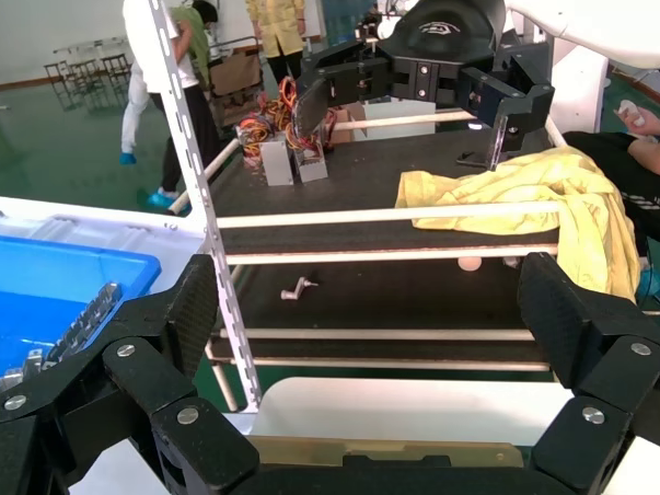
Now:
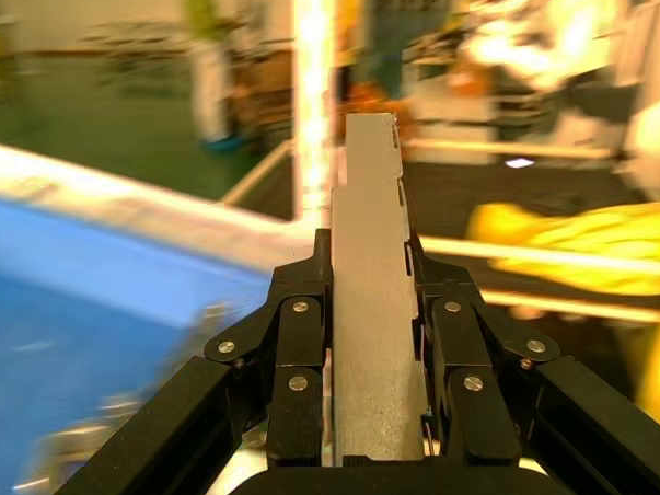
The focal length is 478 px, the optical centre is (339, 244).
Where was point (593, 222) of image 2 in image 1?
[492, 175]
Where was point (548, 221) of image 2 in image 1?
[460, 180]
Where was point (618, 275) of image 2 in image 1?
[514, 218]
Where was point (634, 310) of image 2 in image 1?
[534, 246]
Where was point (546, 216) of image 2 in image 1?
[463, 175]
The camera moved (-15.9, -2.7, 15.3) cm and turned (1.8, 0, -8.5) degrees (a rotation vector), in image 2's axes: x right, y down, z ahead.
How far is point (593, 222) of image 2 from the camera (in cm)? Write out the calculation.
In image 1: (492, 175)
Lens distortion: small
Corrected for the turn = (492, 175) rotated by (-1.8, 0, 8.5) degrees = (499, 213)
Disparity in x = 499 - 593 = -94 px
Pixels from centre = 499 - 339 = 160 px
Depth = (focal length * move right - pixels from centre * move ahead) / disparity = (478 * (-15.9) - 160 * 15.3) / (-94) = (-7600.2 - 2448) / (-94) = -10048.2 / (-94) = 106.9 cm
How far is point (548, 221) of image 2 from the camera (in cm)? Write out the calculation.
In image 1: (460, 180)
Lens distortion: small
Corrected for the turn = (460, 180) rotated by (-1.8, 0, 8.5) degrees = (467, 214)
Disparity in x = 467 - 548 = -81 px
Pixels from centre = 467 - 339 = 128 px
Depth = (focal length * move right - pixels from centre * move ahead) / disparity = (478 * (-15.9) - 128 * 15.3) / (-81) = (-7600.2 - 1958.4) / (-81) = -9558.6 / (-81) = 118.0 cm
